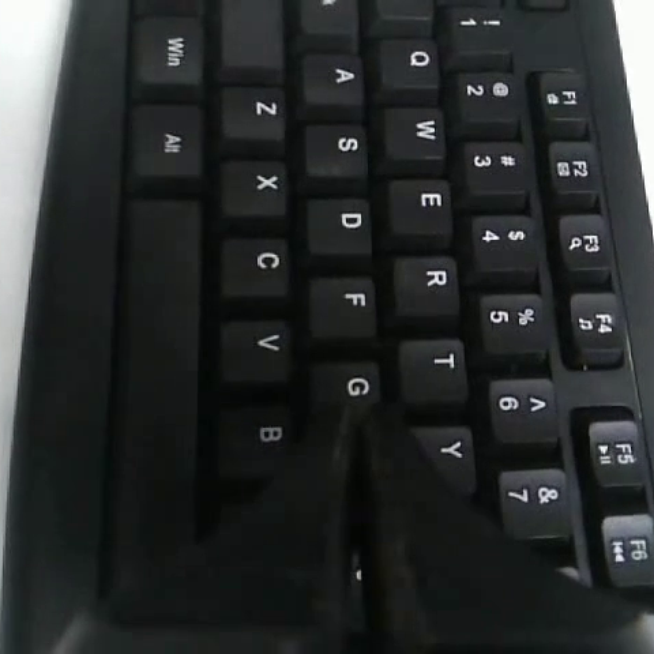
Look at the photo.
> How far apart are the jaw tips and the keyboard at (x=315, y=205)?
2.6 inches.
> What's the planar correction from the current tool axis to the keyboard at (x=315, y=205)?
0.3 inches left and 1.6 inches up.
